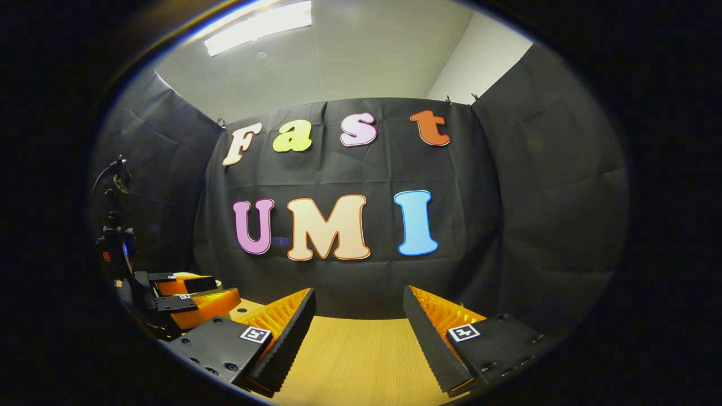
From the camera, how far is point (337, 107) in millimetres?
922

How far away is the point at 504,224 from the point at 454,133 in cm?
60.4

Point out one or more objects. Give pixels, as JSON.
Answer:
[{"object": "desktop", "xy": [355, 355]}]

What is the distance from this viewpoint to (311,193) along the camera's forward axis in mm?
799

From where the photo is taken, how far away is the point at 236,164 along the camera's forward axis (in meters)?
0.877

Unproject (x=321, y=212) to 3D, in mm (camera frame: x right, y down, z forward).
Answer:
(-174, 25, 778)

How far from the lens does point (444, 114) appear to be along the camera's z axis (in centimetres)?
85.8

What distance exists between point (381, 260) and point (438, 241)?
260mm

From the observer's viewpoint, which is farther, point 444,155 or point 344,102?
point 344,102

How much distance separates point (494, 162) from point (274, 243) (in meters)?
1.224

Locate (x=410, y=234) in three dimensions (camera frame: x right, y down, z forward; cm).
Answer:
(20.7, 13.0, 71.9)

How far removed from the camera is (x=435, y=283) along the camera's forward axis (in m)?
0.661

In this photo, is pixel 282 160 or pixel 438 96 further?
pixel 438 96

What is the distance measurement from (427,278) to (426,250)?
0.144 m

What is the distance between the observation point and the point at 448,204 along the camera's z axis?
2.399ft

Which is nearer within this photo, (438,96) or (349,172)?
(349,172)

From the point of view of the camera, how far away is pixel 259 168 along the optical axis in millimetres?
852

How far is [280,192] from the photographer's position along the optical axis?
81.0 centimetres
